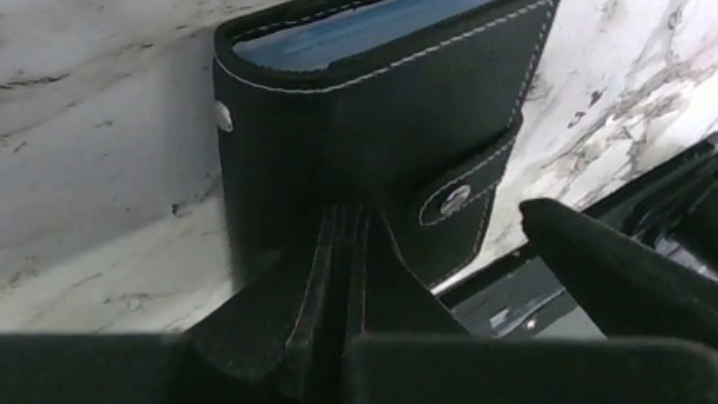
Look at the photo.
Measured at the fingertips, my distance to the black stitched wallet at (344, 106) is 41 mm.
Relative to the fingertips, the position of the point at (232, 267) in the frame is lower.
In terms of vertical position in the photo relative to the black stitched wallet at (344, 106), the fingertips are further down.
